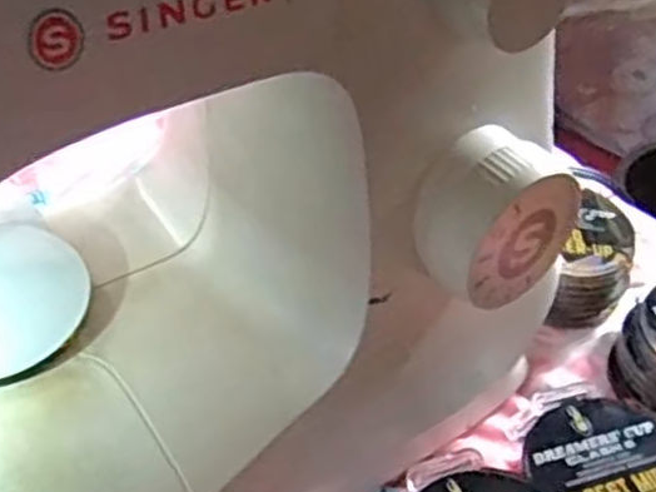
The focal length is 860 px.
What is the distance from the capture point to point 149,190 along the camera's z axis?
0.39 m

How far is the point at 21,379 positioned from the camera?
319mm

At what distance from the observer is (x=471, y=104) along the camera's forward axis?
1.050ft

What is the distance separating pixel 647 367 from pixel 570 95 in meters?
1.32

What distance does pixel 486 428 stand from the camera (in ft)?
1.37

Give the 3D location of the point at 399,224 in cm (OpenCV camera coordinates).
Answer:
(2.7, -0.9, 32.4)

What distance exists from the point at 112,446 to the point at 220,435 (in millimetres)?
38

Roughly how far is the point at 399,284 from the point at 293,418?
0.06 m

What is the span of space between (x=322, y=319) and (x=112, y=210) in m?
0.12

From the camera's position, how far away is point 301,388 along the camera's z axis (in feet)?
1.07

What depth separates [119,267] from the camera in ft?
1.20

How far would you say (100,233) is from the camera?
38.0 centimetres

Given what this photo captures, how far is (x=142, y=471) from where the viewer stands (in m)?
0.30

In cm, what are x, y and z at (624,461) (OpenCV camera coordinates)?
(12.6, 9.0, 37.1)

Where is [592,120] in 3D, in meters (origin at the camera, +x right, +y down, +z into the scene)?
(0.525, -0.250, 1.665)

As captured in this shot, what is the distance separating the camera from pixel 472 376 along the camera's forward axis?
0.40 meters

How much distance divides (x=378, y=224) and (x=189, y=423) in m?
0.10
